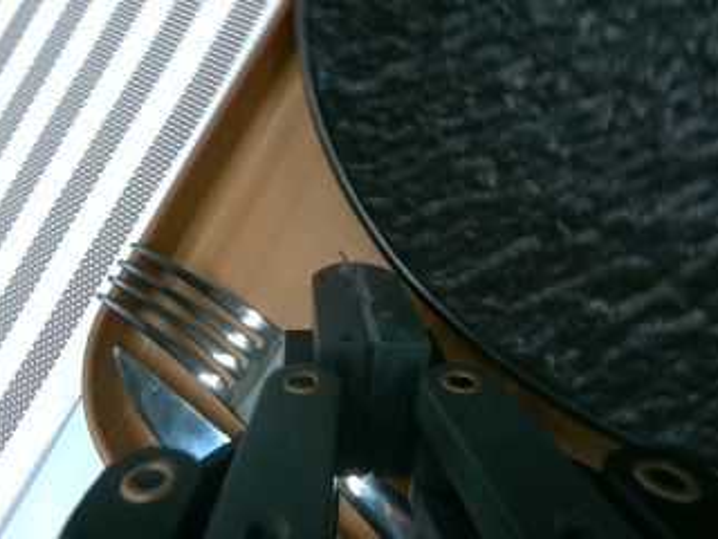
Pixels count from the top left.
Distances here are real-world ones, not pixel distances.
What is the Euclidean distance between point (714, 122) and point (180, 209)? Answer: approximately 12.8 cm
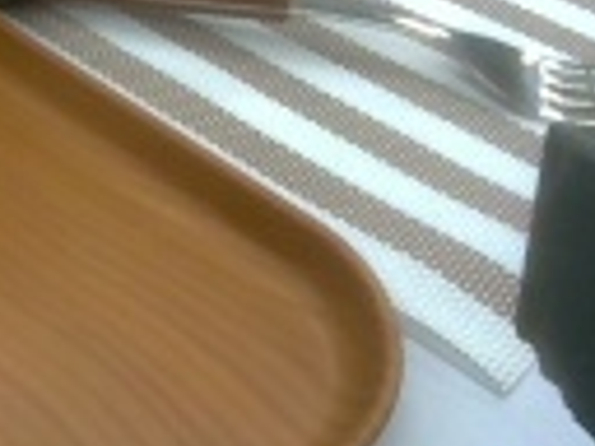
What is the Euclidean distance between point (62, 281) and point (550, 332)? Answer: approximately 11.7 cm
